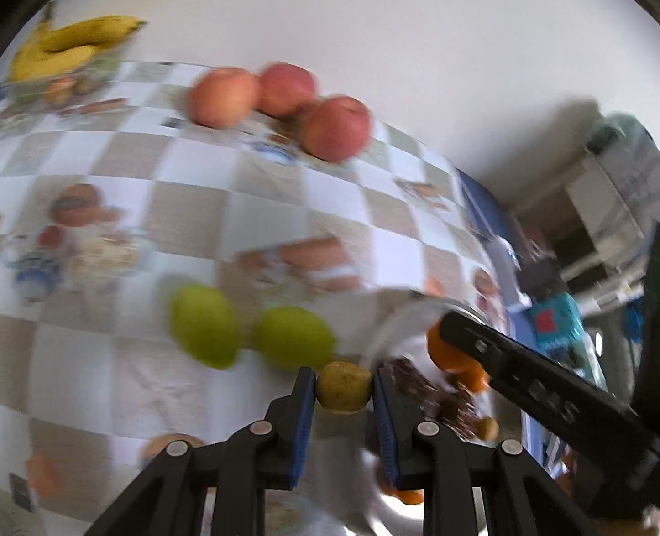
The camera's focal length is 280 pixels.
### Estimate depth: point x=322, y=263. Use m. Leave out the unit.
0.231

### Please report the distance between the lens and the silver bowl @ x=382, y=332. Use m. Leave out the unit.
0.194

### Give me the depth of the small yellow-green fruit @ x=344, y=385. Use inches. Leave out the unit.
4.3

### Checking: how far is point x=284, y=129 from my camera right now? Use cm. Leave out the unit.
30.7

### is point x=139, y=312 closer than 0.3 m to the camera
yes

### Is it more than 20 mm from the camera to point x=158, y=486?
yes

